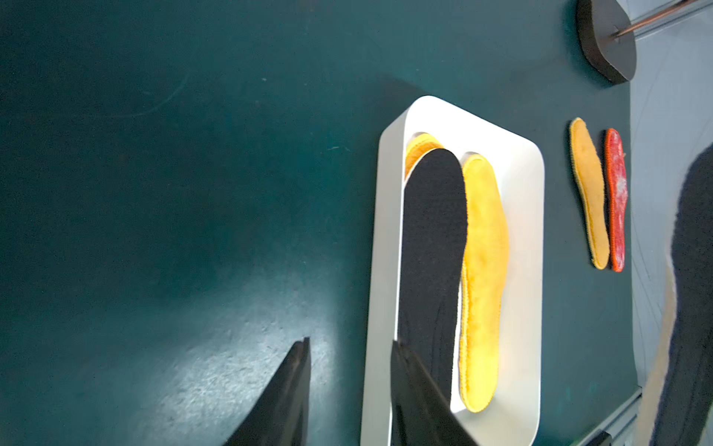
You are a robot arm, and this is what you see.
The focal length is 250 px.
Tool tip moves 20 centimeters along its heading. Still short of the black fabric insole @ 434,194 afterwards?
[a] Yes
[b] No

b

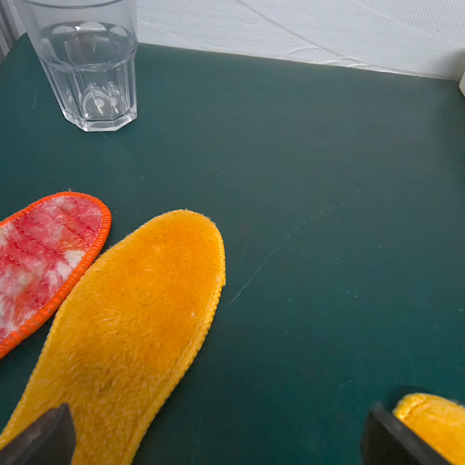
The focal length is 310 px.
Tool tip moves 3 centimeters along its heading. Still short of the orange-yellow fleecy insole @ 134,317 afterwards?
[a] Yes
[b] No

a

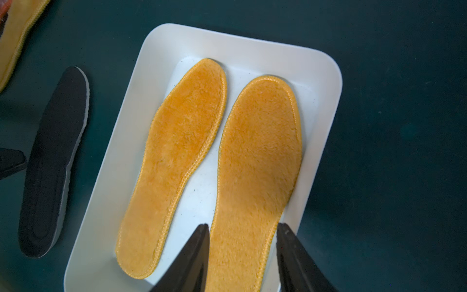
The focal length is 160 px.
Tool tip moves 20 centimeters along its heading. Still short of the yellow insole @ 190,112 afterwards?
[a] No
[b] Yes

a

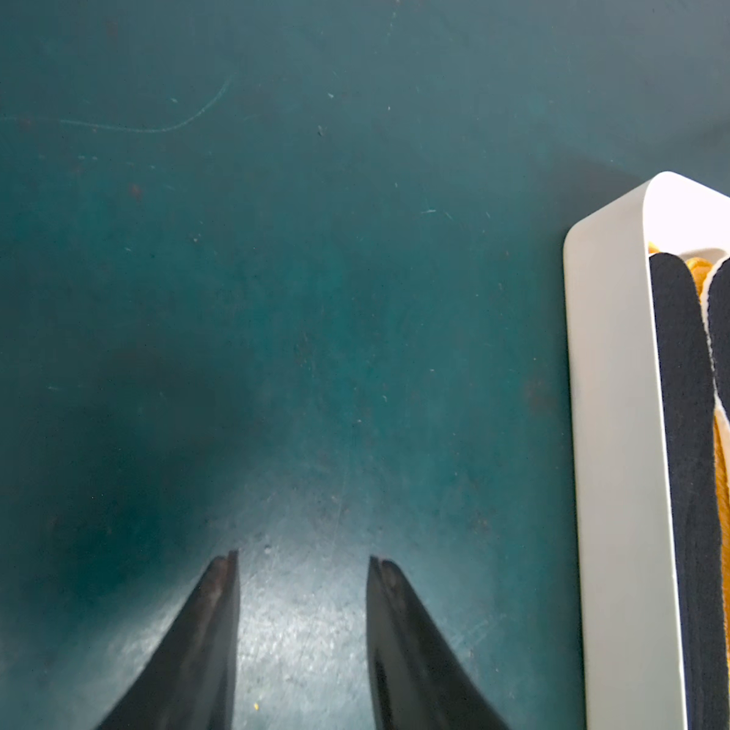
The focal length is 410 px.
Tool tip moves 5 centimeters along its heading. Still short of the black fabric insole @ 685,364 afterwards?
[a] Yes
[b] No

a

